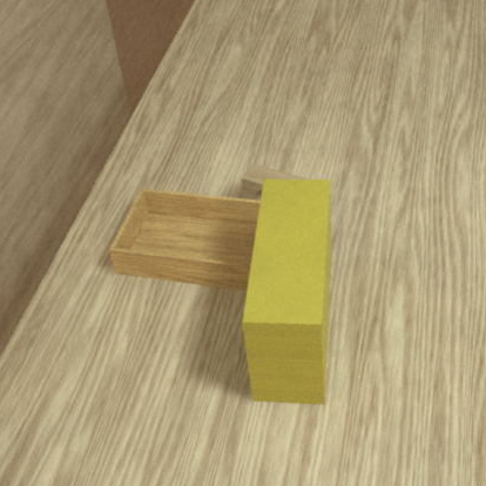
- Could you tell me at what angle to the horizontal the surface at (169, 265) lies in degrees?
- around 90°
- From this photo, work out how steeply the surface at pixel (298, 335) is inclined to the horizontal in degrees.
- around 90°
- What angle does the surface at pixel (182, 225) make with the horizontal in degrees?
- around 0°
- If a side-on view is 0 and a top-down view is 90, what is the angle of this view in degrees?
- around 44°
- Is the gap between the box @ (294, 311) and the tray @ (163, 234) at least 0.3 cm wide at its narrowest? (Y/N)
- Y
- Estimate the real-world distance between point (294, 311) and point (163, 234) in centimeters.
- around 30.0 cm
